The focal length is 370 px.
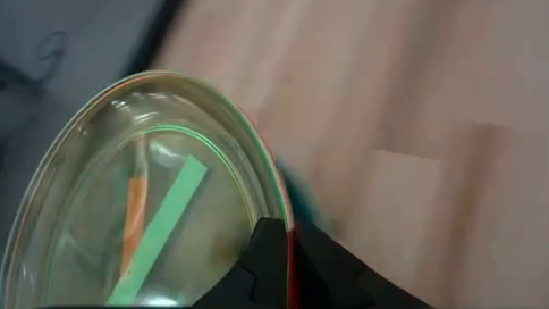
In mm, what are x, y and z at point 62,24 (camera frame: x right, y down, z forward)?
(-1461, -896, 2518)

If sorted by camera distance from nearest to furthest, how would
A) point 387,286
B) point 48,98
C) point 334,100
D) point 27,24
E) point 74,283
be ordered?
point 387,286 → point 74,283 → point 334,100 → point 48,98 → point 27,24

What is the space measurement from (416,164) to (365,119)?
0.05 metres

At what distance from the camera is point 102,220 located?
155 millimetres

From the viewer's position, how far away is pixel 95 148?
0.549ft

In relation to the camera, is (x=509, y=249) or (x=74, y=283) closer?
(x=74, y=283)

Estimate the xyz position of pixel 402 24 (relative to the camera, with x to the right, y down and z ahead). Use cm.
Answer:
(9.0, -9.1, 26.8)

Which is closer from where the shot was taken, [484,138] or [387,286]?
[387,286]

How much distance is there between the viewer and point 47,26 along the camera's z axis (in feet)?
8.50

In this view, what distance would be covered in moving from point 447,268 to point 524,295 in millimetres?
34

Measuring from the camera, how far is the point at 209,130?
14.1 centimetres

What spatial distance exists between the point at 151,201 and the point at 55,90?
2.41 m

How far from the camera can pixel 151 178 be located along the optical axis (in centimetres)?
15.0

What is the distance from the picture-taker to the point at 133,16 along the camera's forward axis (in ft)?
7.16

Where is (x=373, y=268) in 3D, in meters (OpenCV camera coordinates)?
(0.056, 0.065, 0.206)

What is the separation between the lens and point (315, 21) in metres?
0.31

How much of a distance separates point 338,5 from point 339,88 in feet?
0.26

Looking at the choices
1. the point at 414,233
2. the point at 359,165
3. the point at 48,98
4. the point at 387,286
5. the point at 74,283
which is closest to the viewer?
the point at 387,286

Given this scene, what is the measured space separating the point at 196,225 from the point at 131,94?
68 millimetres

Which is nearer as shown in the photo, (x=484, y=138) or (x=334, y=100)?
(x=484, y=138)

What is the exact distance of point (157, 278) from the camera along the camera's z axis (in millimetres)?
134

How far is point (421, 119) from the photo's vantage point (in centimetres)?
23.2
